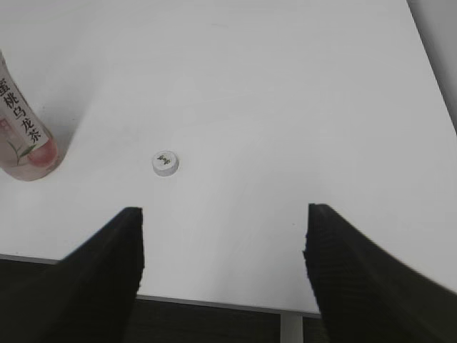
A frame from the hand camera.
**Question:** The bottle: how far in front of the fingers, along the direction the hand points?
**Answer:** About 25.1 cm

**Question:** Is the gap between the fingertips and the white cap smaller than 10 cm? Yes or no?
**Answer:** No

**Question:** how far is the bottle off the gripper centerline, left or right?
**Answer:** Left: 20.5 cm

